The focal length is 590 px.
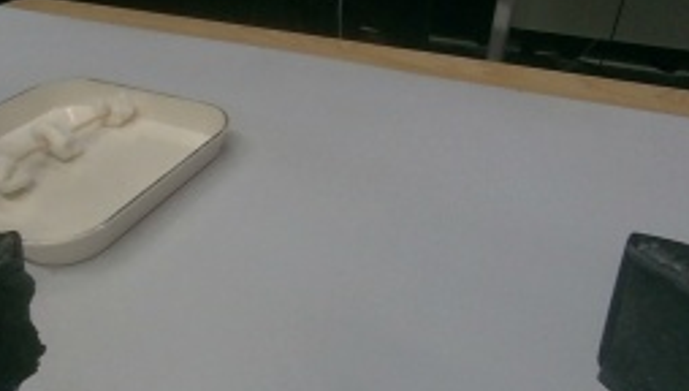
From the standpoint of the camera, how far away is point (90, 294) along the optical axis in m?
0.237

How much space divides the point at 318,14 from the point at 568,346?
1.861 meters

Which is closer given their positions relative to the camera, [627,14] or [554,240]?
[554,240]

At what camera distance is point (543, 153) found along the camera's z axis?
35.2 centimetres

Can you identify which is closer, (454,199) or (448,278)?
(448,278)

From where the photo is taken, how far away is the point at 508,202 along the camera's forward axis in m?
0.309

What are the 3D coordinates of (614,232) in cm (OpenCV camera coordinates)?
(12.2, 1.7, 29.2)

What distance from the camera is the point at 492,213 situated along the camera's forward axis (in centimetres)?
30.1

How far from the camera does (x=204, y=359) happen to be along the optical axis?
21.3 centimetres

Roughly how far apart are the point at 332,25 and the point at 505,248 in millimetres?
1805

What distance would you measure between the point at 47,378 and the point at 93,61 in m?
0.332

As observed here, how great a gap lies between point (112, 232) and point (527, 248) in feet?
0.617

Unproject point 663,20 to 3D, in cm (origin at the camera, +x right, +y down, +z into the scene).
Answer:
(78.4, -43.5, 162.8)

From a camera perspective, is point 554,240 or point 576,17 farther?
point 576,17

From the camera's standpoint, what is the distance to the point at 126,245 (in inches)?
10.46

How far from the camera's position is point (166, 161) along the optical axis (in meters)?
0.327

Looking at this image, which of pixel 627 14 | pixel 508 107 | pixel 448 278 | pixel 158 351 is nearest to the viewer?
pixel 158 351

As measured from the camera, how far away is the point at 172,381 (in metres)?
0.203

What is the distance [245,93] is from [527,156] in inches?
7.43

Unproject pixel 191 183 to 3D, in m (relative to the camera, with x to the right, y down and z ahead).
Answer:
(-0.084, -0.007, 0.313)

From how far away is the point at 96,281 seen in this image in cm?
24.5

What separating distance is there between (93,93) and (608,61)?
1.806 meters

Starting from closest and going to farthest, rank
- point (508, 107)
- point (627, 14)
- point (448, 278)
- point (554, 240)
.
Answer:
point (448, 278) → point (554, 240) → point (508, 107) → point (627, 14)
